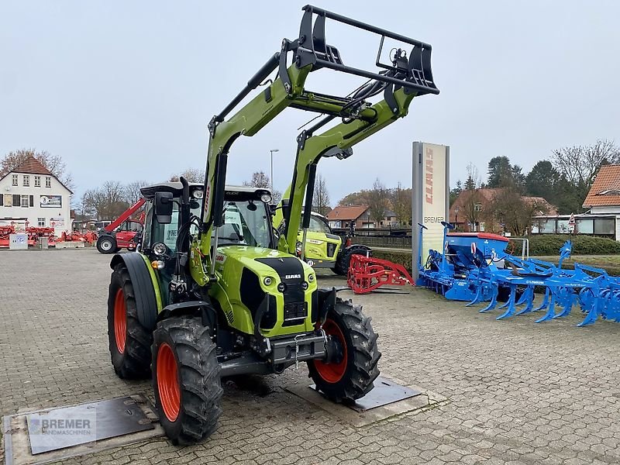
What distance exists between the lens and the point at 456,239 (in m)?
12.6

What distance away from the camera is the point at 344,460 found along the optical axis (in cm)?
370

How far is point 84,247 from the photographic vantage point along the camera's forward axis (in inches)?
1394

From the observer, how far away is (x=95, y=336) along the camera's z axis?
306 inches

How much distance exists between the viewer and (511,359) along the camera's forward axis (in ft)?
21.3

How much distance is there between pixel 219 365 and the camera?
13.0 feet

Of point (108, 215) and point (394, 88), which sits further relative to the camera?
point (108, 215)

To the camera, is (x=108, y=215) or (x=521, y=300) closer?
(x=521, y=300)

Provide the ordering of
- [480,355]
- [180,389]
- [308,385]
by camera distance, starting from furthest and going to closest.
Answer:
[480,355] > [308,385] > [180,389]

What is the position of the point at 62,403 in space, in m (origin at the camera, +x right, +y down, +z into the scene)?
(-2.43, 1.68, 4.87)

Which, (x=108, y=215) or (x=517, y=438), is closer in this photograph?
(x=517, y=438)

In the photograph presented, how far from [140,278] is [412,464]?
10.6ft

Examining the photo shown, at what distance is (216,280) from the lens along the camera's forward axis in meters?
4.68

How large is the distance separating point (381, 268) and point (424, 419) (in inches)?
321

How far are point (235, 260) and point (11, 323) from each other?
6431mm

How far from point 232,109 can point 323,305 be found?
79.1 inches

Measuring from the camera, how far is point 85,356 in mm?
6617

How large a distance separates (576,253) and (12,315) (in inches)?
841

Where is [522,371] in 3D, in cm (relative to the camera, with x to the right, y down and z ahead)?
(256, 167, 598)

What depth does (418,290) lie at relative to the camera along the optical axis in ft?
42.0

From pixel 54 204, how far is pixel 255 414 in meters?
56.7

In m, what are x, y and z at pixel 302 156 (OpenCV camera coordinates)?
(-0.08, -0.79, 5.20)

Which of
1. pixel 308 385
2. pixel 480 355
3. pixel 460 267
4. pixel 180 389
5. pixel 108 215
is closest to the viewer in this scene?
pixel 180 389
